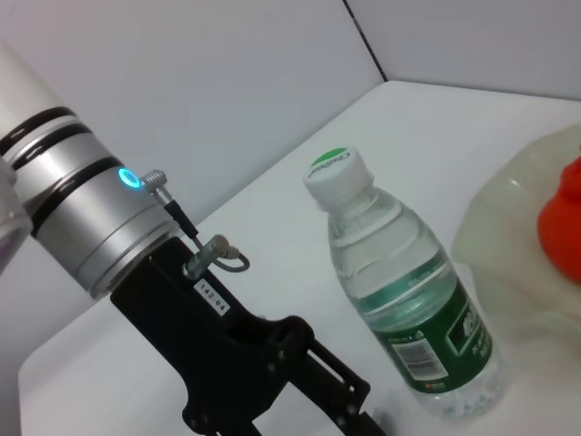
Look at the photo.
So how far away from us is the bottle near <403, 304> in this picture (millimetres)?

Approx. 351 millimetres.

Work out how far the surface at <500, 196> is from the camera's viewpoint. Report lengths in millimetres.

Approx. 467 millimetres.

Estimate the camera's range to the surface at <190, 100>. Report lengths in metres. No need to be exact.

Approx. 0.83 metres.

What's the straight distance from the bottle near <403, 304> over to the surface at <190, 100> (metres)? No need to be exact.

Approx. 0.55 metres.

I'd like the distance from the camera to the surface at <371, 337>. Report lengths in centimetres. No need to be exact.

Approx. 50 centimetres.

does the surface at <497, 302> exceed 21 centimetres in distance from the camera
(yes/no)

Yes.

